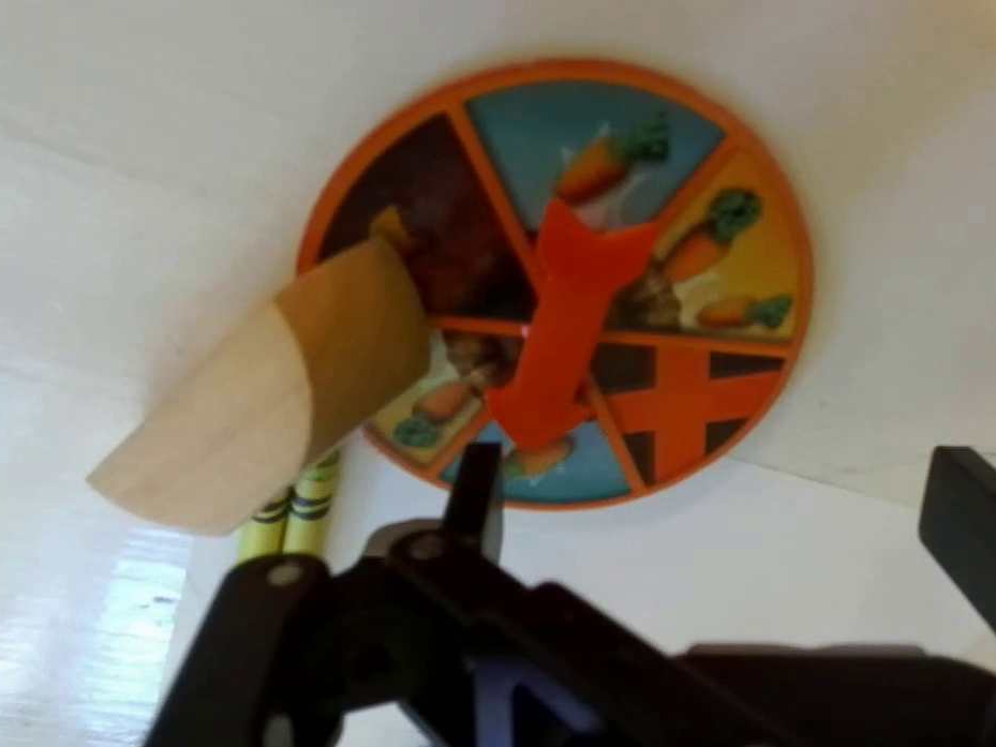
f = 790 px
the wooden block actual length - 6.3 cm
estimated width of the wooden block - 2.5 cm
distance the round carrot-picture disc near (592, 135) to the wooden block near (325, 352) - 5.6 cm
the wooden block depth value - 12.7 cm
